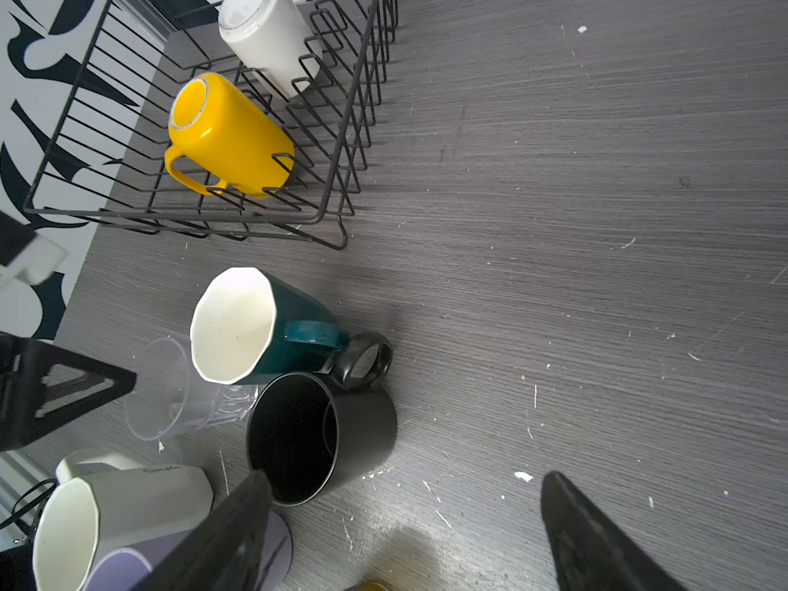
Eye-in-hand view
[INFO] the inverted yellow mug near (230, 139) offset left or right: left by 6.8 in
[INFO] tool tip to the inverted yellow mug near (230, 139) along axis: 11.0 in
